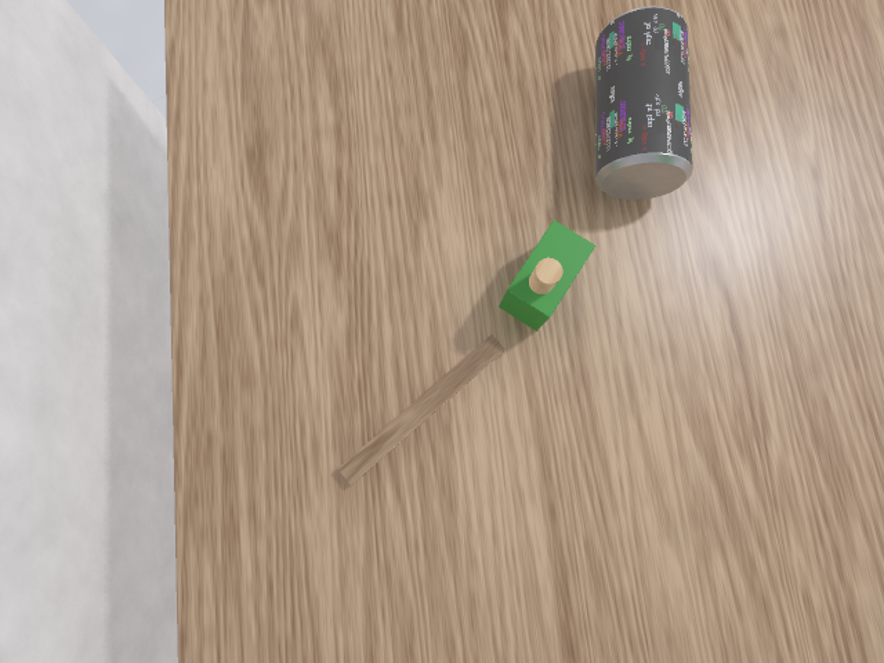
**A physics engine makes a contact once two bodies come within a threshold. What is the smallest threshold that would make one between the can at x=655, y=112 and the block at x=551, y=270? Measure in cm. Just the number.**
5.3

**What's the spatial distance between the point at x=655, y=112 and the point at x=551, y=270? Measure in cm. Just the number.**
13.7

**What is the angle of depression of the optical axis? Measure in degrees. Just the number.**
79

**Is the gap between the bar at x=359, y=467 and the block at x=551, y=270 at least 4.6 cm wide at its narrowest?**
No

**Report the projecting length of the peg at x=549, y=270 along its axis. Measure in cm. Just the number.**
2.5

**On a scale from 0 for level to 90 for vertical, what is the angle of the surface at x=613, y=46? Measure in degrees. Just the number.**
55

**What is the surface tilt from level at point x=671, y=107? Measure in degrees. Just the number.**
16

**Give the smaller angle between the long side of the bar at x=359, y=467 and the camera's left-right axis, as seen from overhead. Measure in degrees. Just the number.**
41

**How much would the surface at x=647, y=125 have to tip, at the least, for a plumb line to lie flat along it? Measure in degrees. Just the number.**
75

